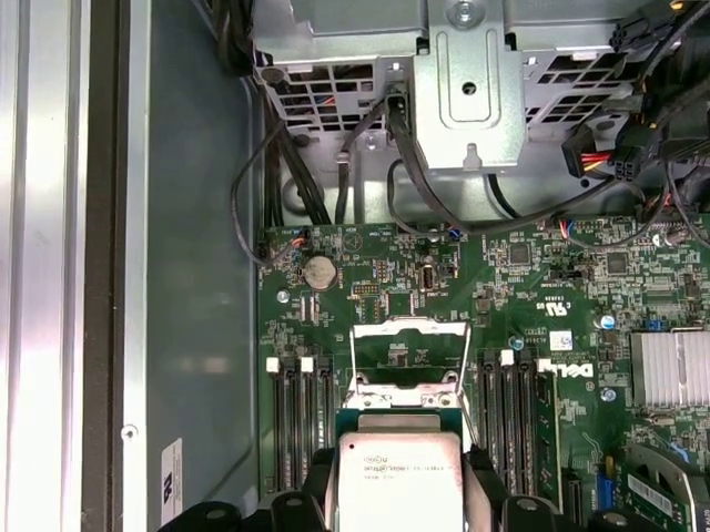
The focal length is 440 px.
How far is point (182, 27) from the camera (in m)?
0.18
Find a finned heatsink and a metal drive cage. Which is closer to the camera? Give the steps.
Finned heatsink: pixel (670, 384), depth ~ 24.9 cm
Metal drive cage: pixel (466, 89), depth ~ 19.4 cm
Comparison: 19.4 < 24.9
Closer to the camera: metal drive cage
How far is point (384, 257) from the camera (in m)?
0.27
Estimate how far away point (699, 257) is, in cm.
26.2
